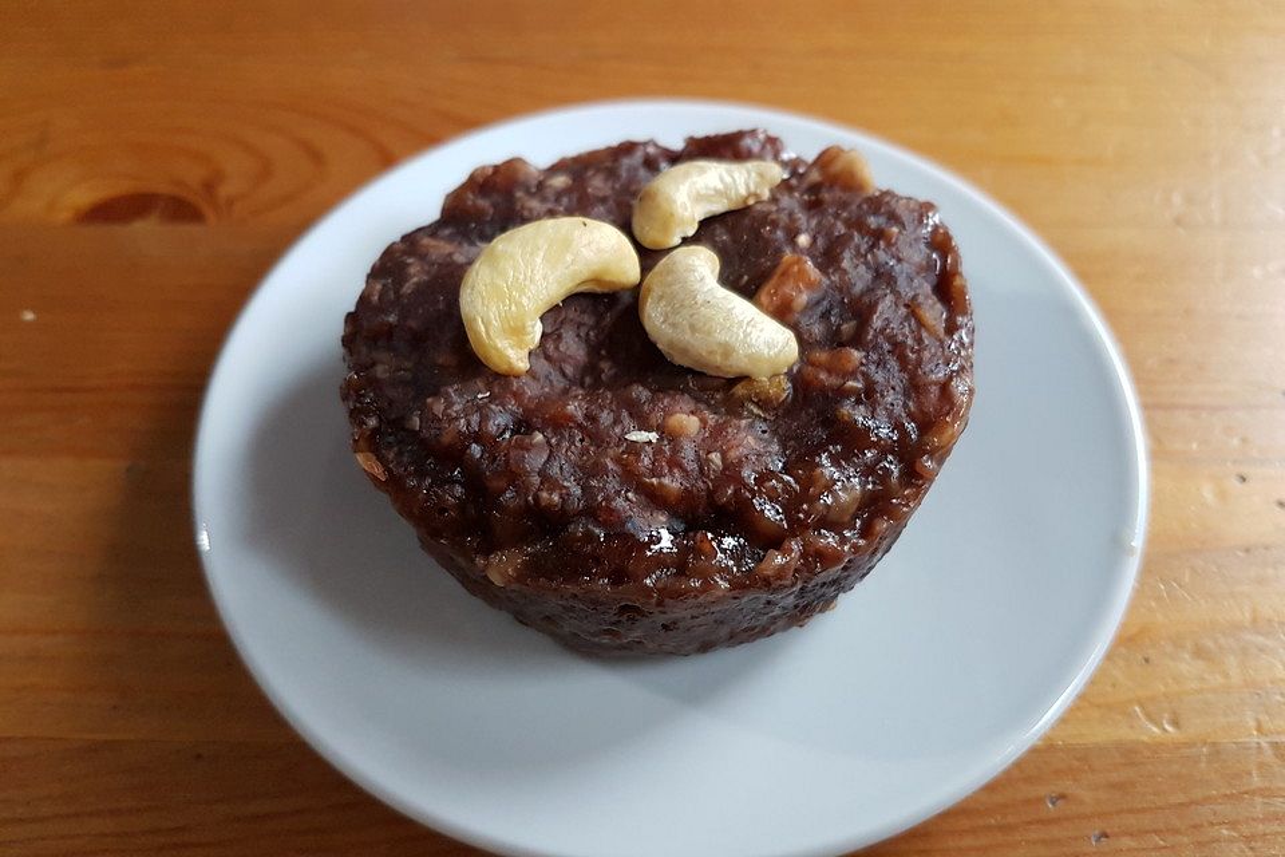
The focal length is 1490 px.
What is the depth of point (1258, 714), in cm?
21.3
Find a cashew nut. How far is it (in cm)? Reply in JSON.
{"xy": [538, 283], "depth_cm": 19.3}
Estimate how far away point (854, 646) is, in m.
0.208
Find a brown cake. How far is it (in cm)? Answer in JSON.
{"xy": [653, 431], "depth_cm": 18.7}
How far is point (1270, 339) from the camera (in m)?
0.256
